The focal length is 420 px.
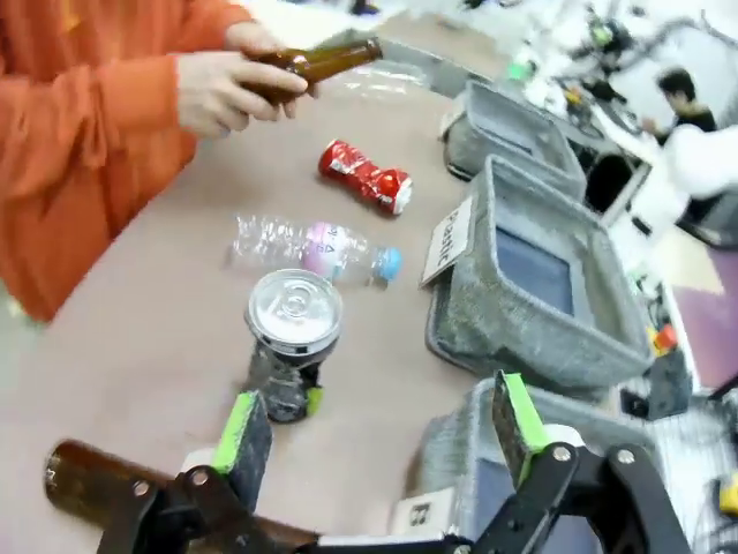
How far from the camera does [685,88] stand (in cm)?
158.7

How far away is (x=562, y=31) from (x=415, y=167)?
1.475m

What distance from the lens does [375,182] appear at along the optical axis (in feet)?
1.726

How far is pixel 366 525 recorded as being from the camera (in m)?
0.281

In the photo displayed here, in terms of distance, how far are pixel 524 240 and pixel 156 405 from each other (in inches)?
20.11

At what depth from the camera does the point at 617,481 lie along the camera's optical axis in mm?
77

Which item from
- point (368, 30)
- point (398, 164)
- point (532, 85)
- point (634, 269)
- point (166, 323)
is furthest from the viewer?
point (532, 85)

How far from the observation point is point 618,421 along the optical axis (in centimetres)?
31.9

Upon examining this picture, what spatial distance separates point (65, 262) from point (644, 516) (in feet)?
1.804

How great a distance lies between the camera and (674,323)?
758 mm

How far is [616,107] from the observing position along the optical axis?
81.32 inches

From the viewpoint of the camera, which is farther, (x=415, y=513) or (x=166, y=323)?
(x=166, y=323)

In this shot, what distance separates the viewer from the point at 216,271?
1.325ft

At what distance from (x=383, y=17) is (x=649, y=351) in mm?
1929

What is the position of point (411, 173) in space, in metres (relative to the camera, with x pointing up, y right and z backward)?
(0.170, 0.065, -0.627)

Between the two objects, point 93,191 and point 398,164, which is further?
point 398,164

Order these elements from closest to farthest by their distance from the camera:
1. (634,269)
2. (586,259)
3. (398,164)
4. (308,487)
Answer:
1. (308,487)
2. (586,259)
3. (398,164)
4. (634,269)

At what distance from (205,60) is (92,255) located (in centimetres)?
27.2

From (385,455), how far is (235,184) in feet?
1.207

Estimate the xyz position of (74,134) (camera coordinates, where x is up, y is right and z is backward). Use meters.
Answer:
(0.139, -0.274, -0.303)

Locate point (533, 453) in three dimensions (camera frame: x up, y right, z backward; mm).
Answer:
(-43, 42, -95)

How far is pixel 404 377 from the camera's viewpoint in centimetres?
38.3

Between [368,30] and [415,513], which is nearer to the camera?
[415,513]
